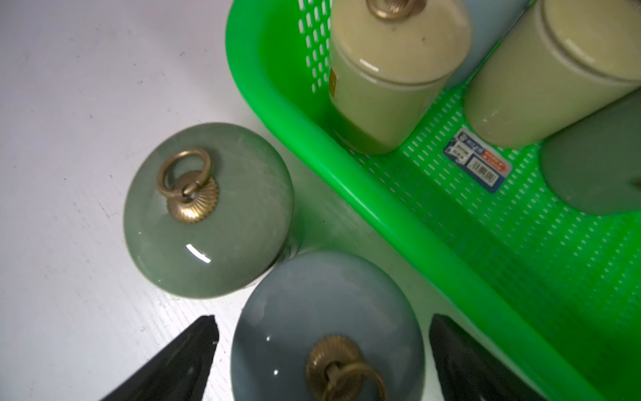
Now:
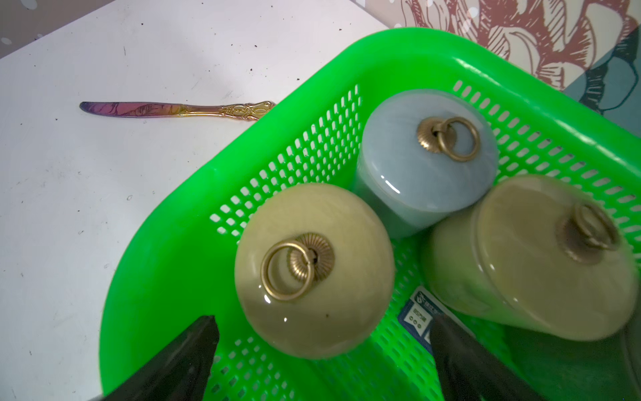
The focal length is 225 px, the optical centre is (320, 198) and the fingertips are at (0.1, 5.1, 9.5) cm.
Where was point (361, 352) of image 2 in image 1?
[410, 175]
